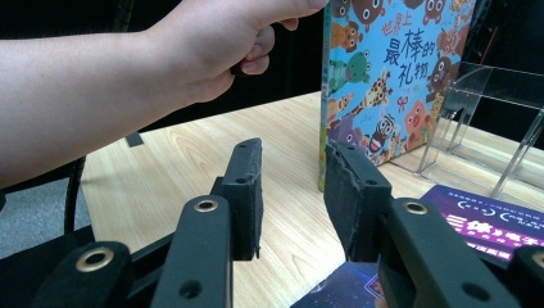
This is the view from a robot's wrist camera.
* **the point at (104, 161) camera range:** 37.4 centimetres
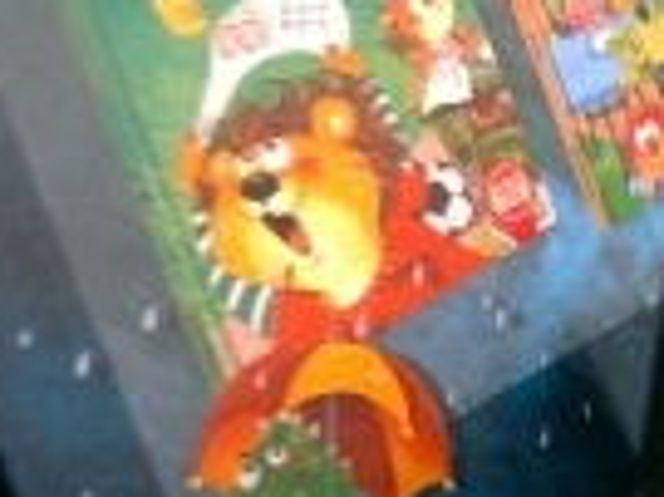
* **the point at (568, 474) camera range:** 9.5 centimetres
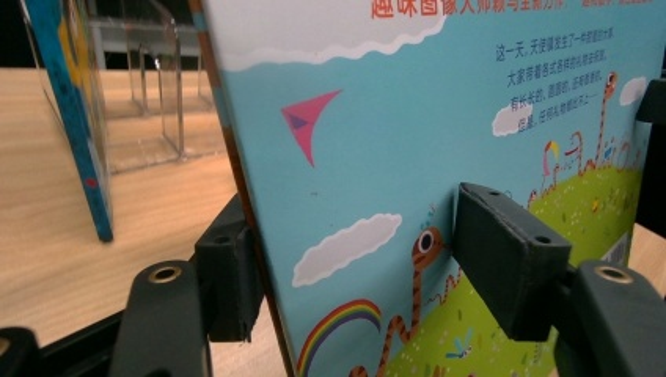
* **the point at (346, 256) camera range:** 8.2 centimetres
